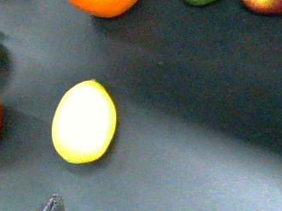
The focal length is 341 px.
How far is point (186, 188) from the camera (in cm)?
31.1
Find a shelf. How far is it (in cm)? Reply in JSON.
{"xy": [239, 171], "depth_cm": 30.9}
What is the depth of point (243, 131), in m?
0.325
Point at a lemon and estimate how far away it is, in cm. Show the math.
Pixel: (83, 121)
Opposite edges: (84, 81), (84, 162)
Apparent size = 162 - 81 = 81 px
Actual size ≈ 7.7 cm
Depth = focal length * actual size / apparent size = 341 * 7.7 / 81 = 32.4 cm
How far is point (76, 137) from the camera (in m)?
0.294
